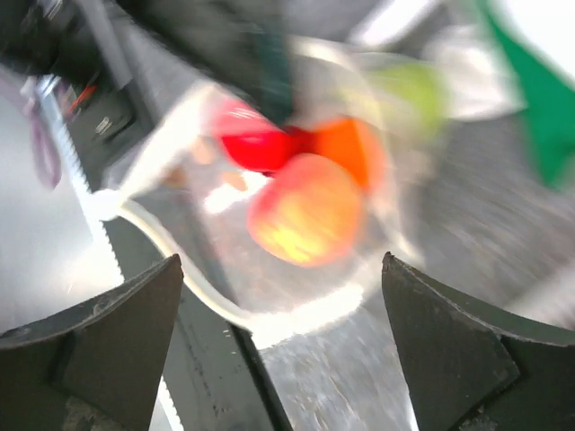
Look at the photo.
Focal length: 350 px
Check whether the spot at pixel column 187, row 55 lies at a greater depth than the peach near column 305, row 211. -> no
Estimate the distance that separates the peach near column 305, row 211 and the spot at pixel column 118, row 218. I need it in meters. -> 0.310
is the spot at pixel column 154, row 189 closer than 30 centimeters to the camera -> no
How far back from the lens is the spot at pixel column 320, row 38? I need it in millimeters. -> 368
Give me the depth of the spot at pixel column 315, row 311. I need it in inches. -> 14.8
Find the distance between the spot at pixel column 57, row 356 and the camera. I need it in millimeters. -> 67
